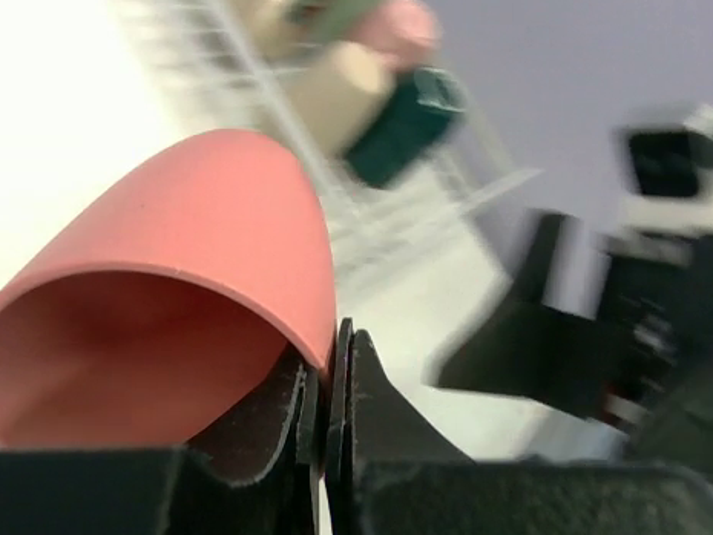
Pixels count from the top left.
(1) Please tell me the depth of pixel (252, 370) as seen from the camera. Report lengths in centimeters.
Solution: About 16.3cm.
(2) Find the distance between pixel (356, 183) and the camera. Report lengths in centimeters.
Solution: About 65.5cm.
(3) the depth at pixel (316, 75) (centimeters)?
Solution: About 48.7cm.
(4) Based on this photo, what's the distance between pixel (511, 379) and pixel (316, 75) (centimeters)?
Solution: About 30.4cm.
(5) When you look at this photo, can you tell me which of the two, pixel (511, 379) or pixel (302, 85), is positioned farther away from the camera that took it?
Solution: Pixel (302, 85).
(6) the depth at pixel (284, 230) (centimeters)?
Solution: About 12.8cm.
(7) What's the z-distance of pixel (117, 55) from the camera (centimeters)?
Solution: About 52.8cm.
(8) How far is pixel (252, 370) away from pixel (356, 183) (centimeters)?
Solution: About 50.8cm.
